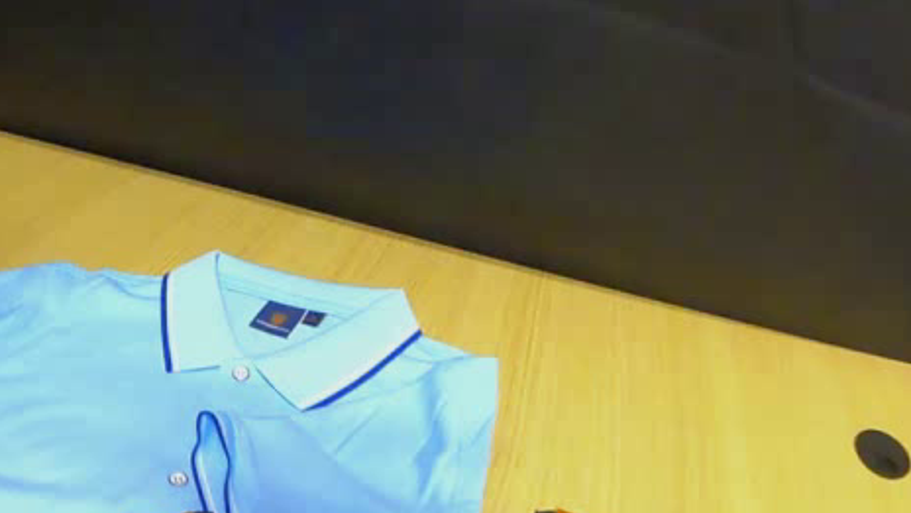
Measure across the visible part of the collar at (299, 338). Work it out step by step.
Real size ≈ 14.9 cm
Edge pixels: (163, 310), (394, 359)
Size in the image = √((394 − 163)² + (359 − 310)²) = 236 px
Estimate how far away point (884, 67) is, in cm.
26.3
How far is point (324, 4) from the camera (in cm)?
35.7
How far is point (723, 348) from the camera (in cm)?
39.5
